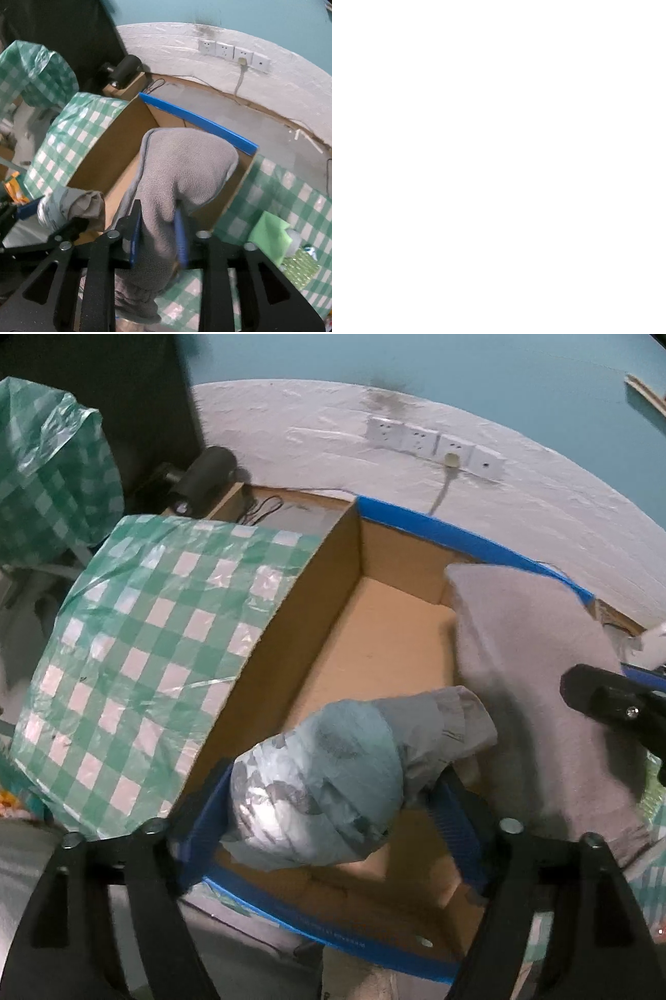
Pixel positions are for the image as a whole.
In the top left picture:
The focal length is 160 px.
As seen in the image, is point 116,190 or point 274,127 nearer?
point 116,190

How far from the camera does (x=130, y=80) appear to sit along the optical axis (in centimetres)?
81.8

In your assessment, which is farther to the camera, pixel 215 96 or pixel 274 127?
pixel 215 96

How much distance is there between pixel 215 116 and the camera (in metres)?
0.77

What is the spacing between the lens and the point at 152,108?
28.9 centimetres

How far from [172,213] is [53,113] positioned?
1479mm

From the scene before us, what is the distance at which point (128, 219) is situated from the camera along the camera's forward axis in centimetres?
8.7

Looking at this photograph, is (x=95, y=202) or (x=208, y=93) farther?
(x=208, y=93)

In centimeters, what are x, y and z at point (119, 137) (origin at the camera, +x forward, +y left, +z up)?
(28.5, 8.7, 5.3)

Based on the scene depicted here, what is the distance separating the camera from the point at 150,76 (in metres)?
0.93

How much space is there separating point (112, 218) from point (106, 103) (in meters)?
0.32

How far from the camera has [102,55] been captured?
0.68 metres

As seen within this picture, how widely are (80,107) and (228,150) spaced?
18.99 inches

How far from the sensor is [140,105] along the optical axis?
0.28 m

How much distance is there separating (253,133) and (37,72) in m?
0.95

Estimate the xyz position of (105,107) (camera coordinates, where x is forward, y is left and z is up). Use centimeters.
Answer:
(41.6, 17.6, 17.1)

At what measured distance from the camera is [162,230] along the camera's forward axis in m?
0.09
